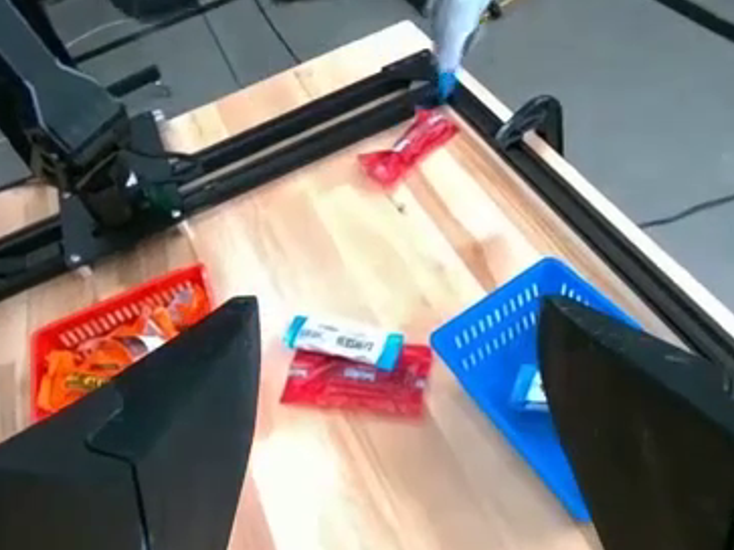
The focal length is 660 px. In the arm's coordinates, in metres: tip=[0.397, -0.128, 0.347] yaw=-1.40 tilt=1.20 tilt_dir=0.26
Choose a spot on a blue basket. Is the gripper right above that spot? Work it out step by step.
Blue basket: pixel (484, 344)
Going straight down, the gripper lands: below the picture
Error right in the picture ≈ 0.018 m
Error up in the picture ≈ 0.224 m
Picture right, in the arm's axes = (cos(yaw), sin(yaw)) = (cos(-1.40), sin(-1.40)) = (0.170, -0.985)
Picture up, in the arm's axes = (-sin(yaw), cos(yaw)) = (0.985, 0.170)
Move = error right × picture right + error up × picture up = 0.018 × (0.170, -0.985) + 0.224 × (0.985, 0.170) = (0.224, 0.020) m
New position = tip + move = (0.397, -0.128) + (0.224, 0.020) = (0.621, -0.108) m
Length of the move = √(0.224² + 0.020²) = 0.225 m
Lined up (within 0.02 m)? 0.225 ≥ 0.02, so no
